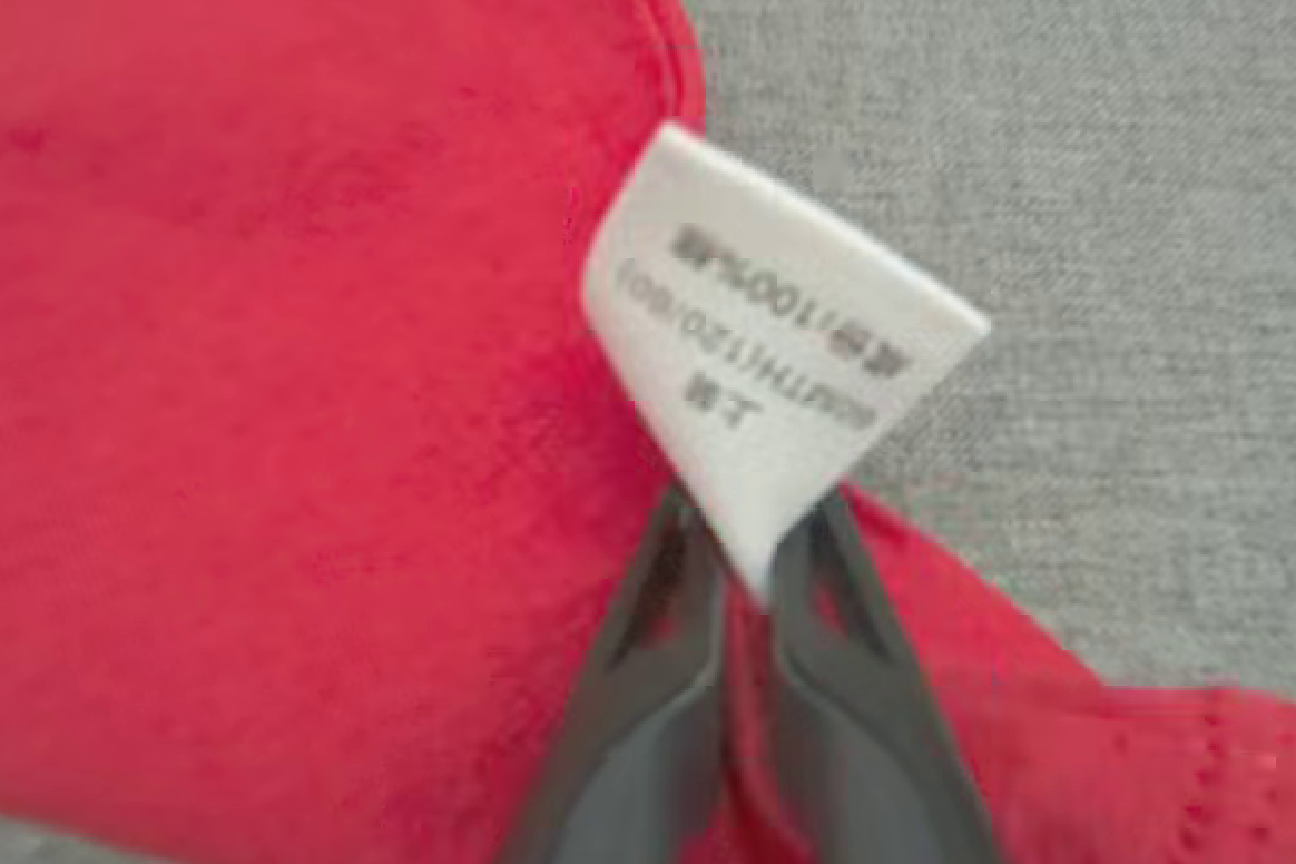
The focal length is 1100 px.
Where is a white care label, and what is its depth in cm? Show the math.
Location: (773, 330)
Endpoints: (599, 225), (866, 453)
Size in pixels = √((866 - 599)² + (453 - 225)²) = 351 px
Real size ≈ 2.5 cm
Distance from the camera = focal length · real size / size in pixels = 1100 · 2.5 / 351 = 7.8 cm
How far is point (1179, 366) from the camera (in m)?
0.113
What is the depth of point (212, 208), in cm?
9.9
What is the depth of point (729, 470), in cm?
8.2
